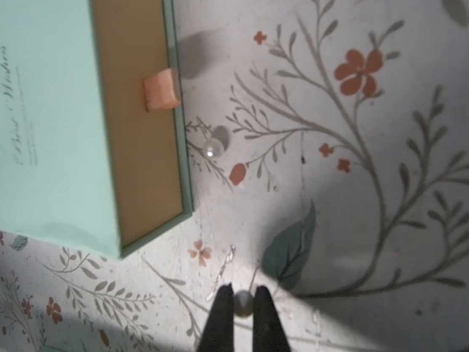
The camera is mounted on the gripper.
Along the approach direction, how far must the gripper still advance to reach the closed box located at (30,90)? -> Estimated 1.1 in.
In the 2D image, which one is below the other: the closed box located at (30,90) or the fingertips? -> The fingertips appear below the closed box located at (30,90) in the 2D image.
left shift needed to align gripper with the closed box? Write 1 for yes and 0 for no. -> 1
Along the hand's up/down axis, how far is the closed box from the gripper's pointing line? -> The closed box is 2.4 in up.
